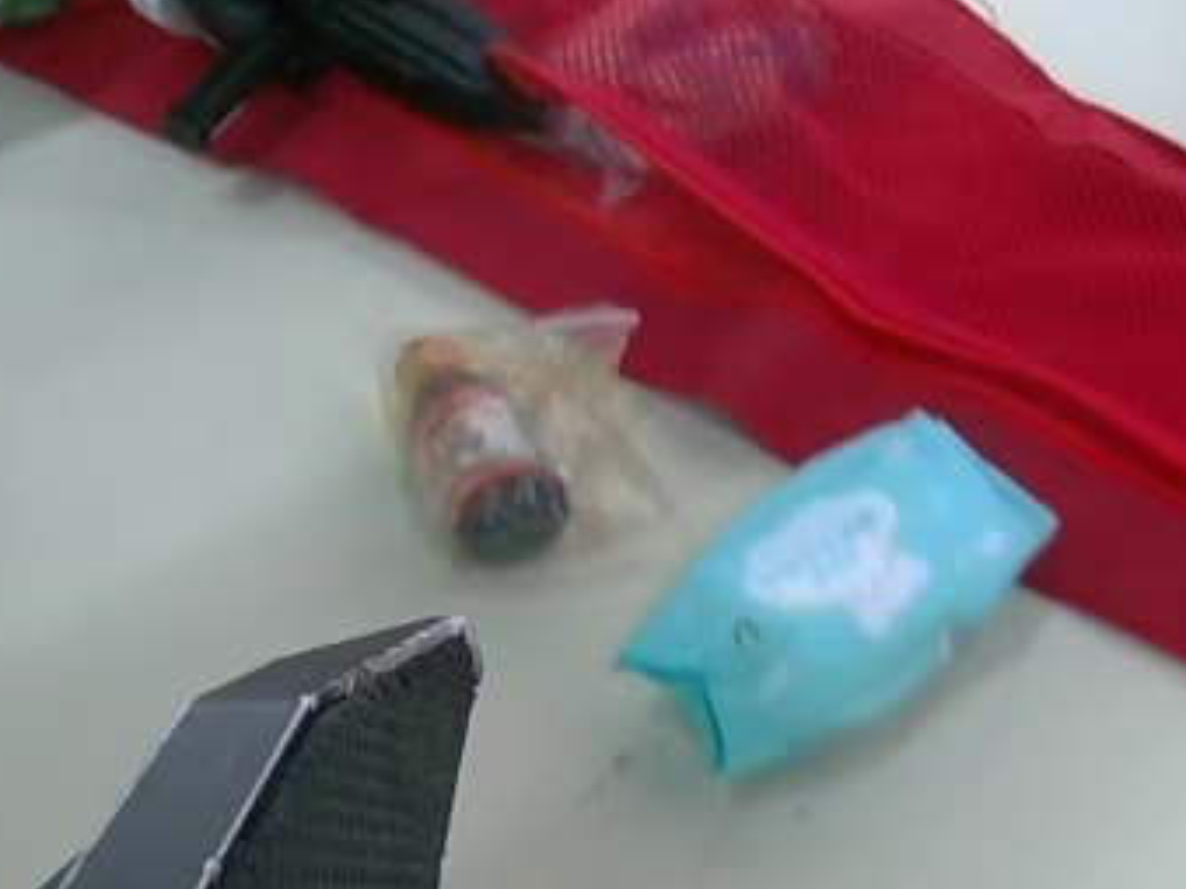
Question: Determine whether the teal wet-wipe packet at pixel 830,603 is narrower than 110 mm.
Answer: yes

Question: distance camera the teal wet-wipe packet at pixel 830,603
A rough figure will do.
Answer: Looking through the camera, the teal wet-wipe packet at pixel 830,603 is about 0.27 m away.

